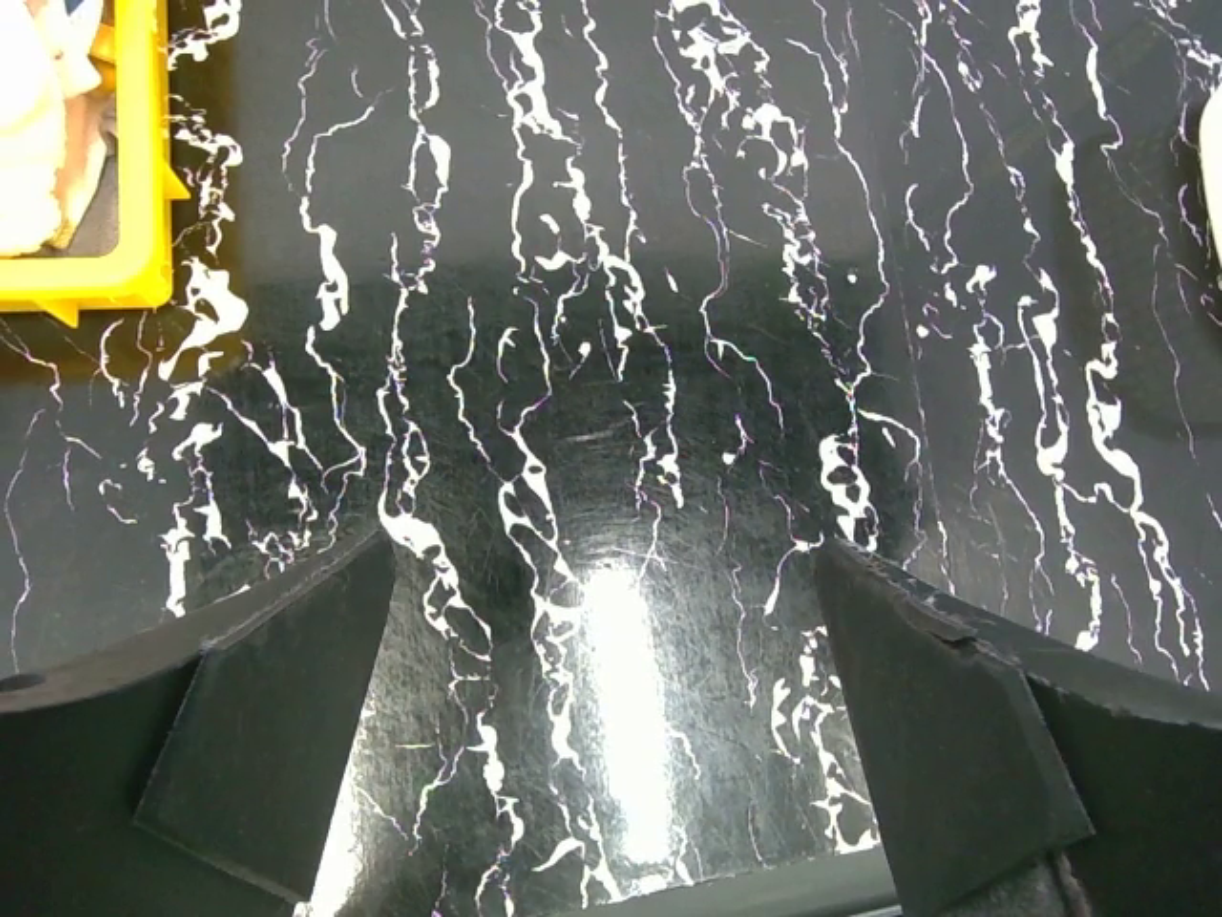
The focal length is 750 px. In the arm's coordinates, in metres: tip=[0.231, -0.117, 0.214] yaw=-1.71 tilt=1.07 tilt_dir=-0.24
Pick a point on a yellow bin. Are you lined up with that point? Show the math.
Yellow bin: at (128, 277)
Spot straight below the gripper: (523, 590)
Gap right in the picture ≈ -0.159 m
Gap up in the picture ≈ 0.111 m
Picture right, in the arm's axes = (cos(yaw), sin(yaw)) = (cos(-1.71), sin(-1.71)) = (-0.139, -0.990)
Picture up, in the arm's axes = (-sin(yaw), cos(yaw)) = (0.990, -0.139)
Move = gap right * picture right + gap up * picture up = -0.159 * (-0.139, -0.990) + 0.111 * (0.990, -0.139) = (0.132, 0.142) m
Goal = tip + move = (0.231, -0.117) + (0.132, 0.142) = (0.363, 0.025) m
Distance to move = sqrt(0.132^2 + 0.142^2) = 0.194 m
Lined up (within 0.02 m)? 0.194 >= 0.02, so no
